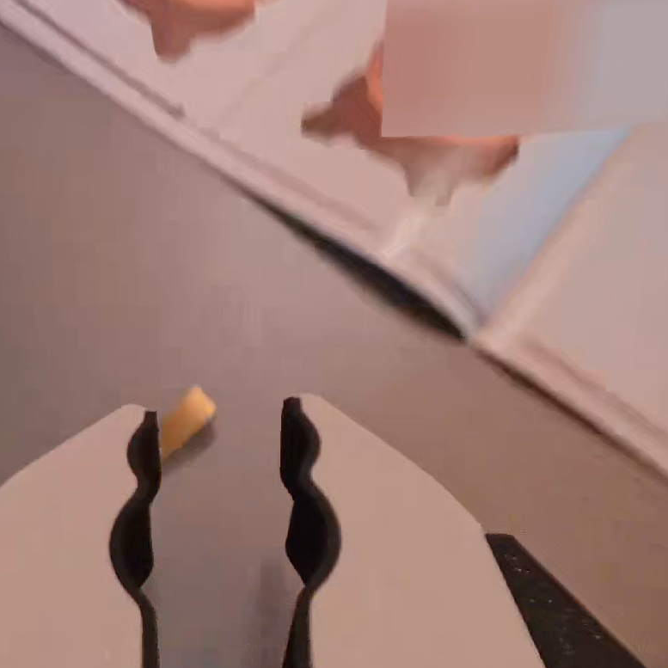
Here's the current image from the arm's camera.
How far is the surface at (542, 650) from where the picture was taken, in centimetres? 7.5
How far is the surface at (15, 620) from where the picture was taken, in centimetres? 7.0
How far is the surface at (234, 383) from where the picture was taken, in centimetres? 18.4
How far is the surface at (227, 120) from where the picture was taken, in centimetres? 22.1
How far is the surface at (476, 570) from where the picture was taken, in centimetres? 8.7
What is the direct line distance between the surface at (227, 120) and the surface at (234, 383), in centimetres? 8.5
